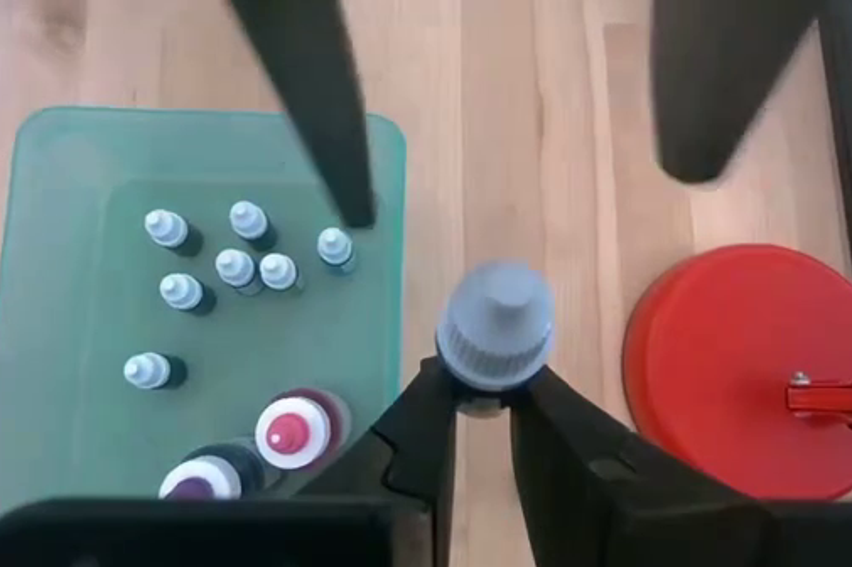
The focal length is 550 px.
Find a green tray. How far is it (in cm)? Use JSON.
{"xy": [49, 201], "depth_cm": 30.1}
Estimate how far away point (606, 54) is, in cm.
35.4
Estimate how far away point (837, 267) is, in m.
0.34
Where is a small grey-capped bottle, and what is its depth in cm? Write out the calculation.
Position in the image: (495, 329)
Edges: (440, 323), (552, 330)
Size in the image = √((552 - 440)² + (330 - 323)²) = 112 px
Actual size ≈ 1.7 cm
Distance = focal length × actual size / size in the image = 550 × 1.7 / 112 = 8.3 cm
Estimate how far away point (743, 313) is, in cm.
30.0
